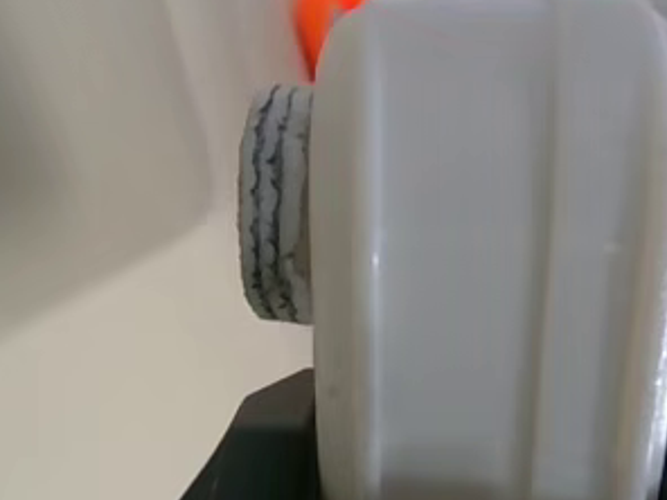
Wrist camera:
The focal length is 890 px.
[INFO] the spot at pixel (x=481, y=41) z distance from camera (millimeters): 68
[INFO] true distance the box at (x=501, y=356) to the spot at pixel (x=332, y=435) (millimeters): 14
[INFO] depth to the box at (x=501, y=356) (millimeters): 65
